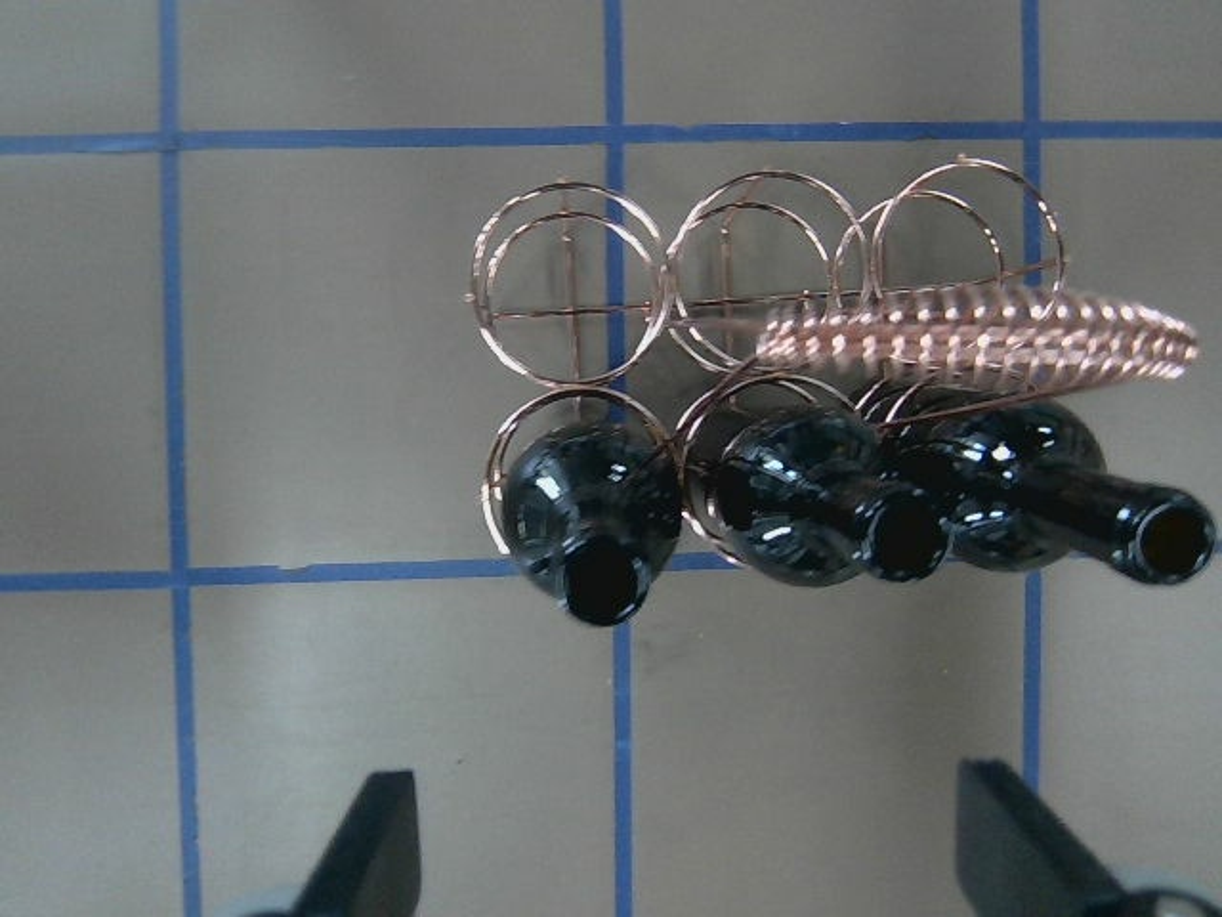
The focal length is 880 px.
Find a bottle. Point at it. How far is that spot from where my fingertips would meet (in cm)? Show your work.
Where the fingertips would meet: at (681, 785), depth: about 16.0 cm
Bottle: at (1020, 476), depth: about 31.4 cm
Forward = object depth - fingertip depth = 31.4 - 16.0 = 15.4 cm
Right of the fingertips: about 13.1 cm
Down from the fingertips: about -5.2 cm
Total distance = sqrt(forward^2 + right^2 + down^2) = sqrt(15.4^2 + 13.1^2 + (-5.2)^2) = 20.9 cm
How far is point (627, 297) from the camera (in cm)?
48.7
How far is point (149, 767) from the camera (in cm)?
49.1
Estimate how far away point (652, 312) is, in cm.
48.2
